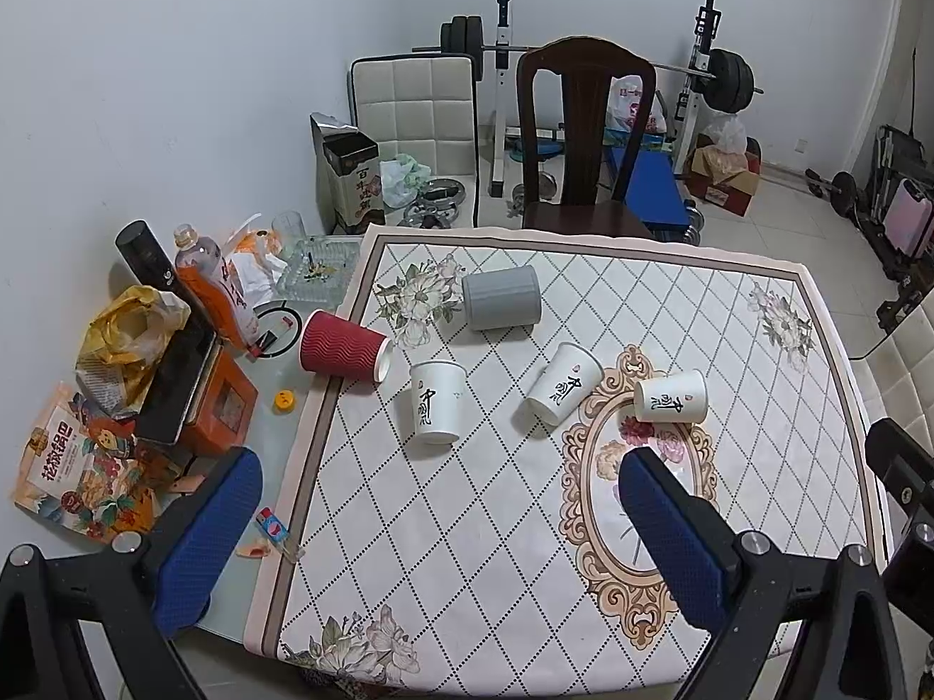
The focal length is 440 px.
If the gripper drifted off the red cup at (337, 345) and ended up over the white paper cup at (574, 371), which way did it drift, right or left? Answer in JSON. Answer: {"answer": "right"}
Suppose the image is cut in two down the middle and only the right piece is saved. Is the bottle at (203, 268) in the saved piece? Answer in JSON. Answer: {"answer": "no"}
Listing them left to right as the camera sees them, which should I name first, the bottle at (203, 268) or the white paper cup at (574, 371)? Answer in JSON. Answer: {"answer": "the bottle"}
